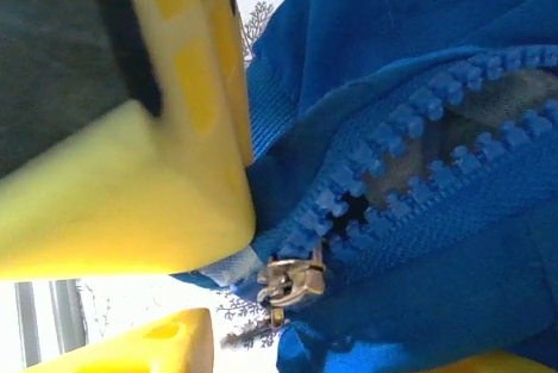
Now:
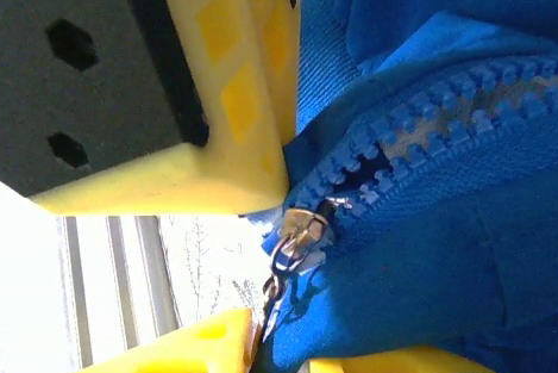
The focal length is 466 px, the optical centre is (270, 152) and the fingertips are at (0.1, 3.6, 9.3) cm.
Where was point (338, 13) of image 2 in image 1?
[288, 86]
